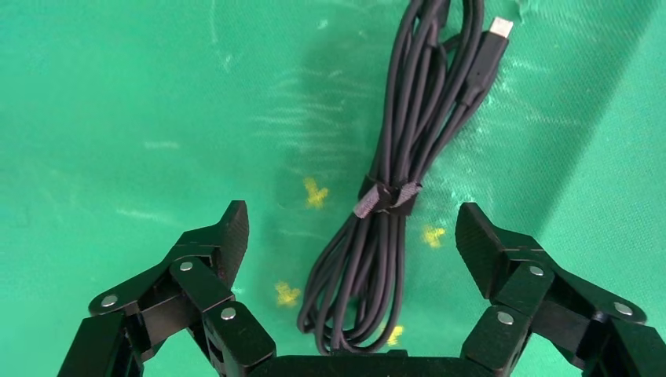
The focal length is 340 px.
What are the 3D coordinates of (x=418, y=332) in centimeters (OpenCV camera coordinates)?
(5.1, 8.4, 20.5)

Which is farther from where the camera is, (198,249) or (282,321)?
(282,321)

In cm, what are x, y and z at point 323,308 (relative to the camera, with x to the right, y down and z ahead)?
(-0.6, 6.2, 18.3)

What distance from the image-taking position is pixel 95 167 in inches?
7.45

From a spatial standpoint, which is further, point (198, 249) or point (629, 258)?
point (629, 258)

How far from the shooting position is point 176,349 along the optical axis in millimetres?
214

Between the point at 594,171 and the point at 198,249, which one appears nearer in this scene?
the point at 198,249

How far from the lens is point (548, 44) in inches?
6.59

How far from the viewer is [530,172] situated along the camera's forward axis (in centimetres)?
18.1

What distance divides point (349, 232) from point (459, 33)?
111 millimetres

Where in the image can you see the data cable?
(400, 181)

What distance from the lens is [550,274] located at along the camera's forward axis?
10.5cm

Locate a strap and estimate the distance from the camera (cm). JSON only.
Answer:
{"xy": [386, 197], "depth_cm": 15.5}

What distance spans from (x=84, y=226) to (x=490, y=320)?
0.215 meters

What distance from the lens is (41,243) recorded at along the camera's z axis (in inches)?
7.87

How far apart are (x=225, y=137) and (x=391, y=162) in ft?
0.299

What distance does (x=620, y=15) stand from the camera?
6.39 inches

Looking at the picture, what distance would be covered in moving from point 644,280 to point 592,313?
137mm

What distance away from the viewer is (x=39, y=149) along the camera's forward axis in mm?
188
